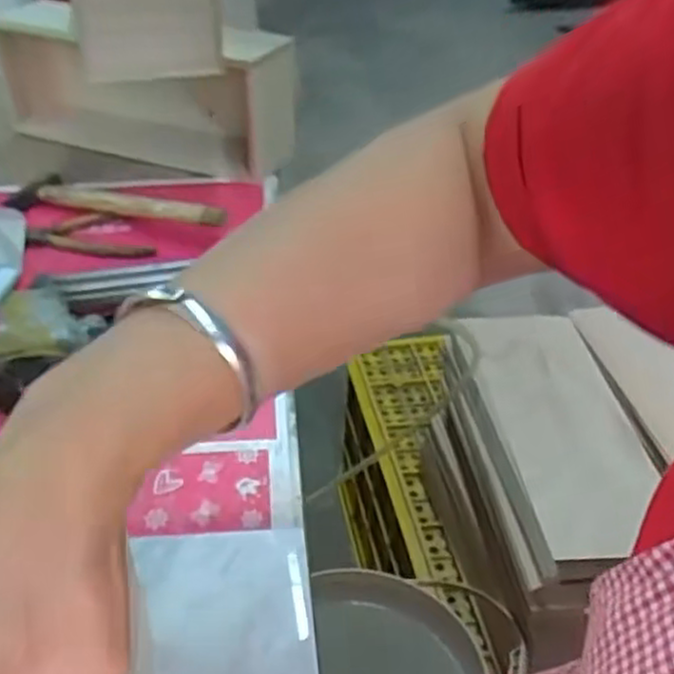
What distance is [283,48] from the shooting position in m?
0.85

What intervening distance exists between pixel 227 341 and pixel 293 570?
0.694ft

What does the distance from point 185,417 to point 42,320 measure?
32.0cm

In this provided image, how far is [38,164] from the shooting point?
91.1 centimetres

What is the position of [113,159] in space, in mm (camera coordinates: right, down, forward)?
(-263, -205, 891)

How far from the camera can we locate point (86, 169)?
89.1 centimetres

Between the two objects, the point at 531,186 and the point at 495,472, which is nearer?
the point at 531,186

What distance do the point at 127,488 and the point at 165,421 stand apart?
0.03 meters

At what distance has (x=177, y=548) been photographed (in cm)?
42.5

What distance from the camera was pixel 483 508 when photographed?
773 mm

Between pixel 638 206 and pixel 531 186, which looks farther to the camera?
pixel 531 186

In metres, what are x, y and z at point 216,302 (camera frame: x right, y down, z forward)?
(-0.043, -0.011, 0.265)

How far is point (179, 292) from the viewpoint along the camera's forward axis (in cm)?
26.0

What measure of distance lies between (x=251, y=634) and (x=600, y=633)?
0.727 feet

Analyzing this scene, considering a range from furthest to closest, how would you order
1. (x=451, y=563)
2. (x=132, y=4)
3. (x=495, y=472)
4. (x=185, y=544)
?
1. (x=451, y=563)
2. (x=495, y=472)
3. (x=132, y=4)
4. (x=185, y=544)

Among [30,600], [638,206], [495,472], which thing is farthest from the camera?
[495,472]

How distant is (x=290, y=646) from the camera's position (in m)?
0.38

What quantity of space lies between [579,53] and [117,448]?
202 millimetres

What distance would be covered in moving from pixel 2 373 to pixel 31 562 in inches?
12.01

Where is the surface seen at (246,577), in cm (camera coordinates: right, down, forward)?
(-5.2, 13.9, 41.3)

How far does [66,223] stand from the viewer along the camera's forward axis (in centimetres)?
75.9

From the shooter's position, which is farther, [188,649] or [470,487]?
[470,487]

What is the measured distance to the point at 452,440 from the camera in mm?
822
